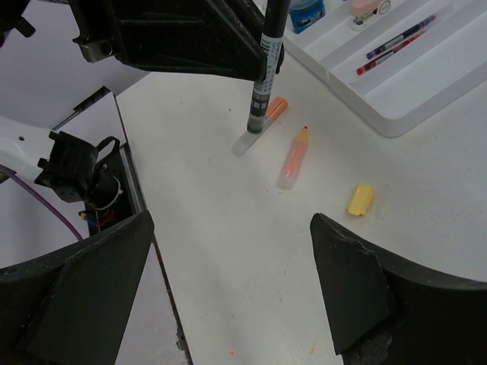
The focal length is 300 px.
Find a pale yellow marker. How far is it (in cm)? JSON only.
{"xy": [362, 198], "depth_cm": 36.7}
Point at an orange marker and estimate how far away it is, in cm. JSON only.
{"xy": [291, 167], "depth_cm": 42.5}
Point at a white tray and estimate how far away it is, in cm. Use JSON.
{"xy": [444, 64], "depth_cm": 42.0}
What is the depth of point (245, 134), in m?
0.485
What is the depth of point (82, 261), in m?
0.087
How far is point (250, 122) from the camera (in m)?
0.170
